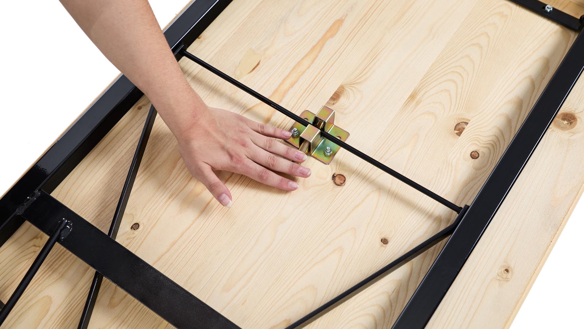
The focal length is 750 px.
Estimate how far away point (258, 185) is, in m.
0.863
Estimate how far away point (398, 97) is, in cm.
91.8
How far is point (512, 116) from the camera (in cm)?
90.4
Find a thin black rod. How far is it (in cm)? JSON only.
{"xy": [325, 134], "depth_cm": 86.5}
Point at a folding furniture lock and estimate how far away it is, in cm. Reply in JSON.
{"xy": [314, 136], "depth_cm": 86.6}
